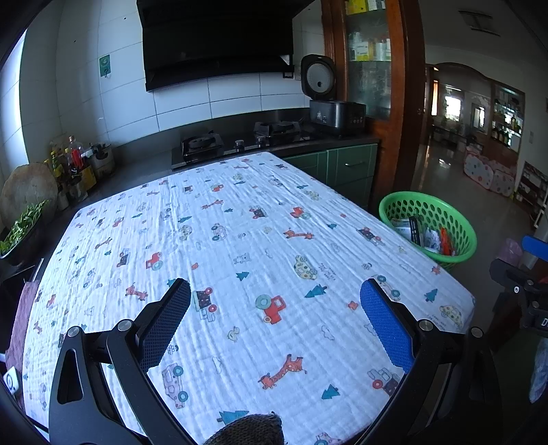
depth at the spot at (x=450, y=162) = 3060 millimeters
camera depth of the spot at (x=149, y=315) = 67 millimeters
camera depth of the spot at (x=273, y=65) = 1046 millimeters
